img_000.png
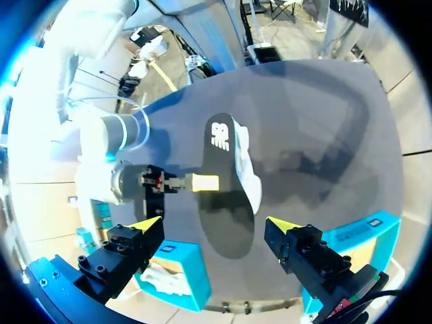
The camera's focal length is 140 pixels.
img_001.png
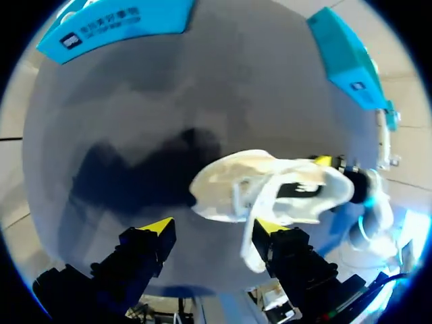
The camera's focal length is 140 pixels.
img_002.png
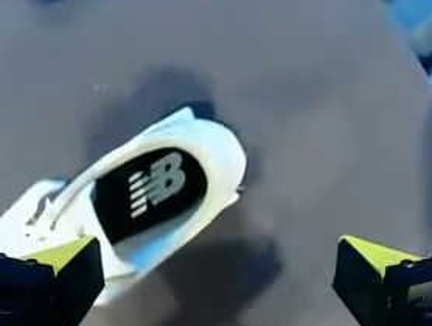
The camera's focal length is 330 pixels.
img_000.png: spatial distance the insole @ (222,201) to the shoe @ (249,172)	16.8 cm
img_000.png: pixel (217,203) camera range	22.5 cm
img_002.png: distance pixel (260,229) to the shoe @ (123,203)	12.8 cm
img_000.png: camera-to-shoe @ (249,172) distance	36.6 cm
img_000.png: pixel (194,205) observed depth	50.2 cm
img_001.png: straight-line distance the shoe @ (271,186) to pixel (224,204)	6.2 cm
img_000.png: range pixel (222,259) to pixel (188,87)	70.6 cm
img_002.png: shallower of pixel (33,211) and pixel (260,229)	pixel (33,211)
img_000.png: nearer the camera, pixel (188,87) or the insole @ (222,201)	the insole @ (222,201)
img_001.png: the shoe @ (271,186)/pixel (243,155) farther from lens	pixel (243,155)
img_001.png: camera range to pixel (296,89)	24.7 cm
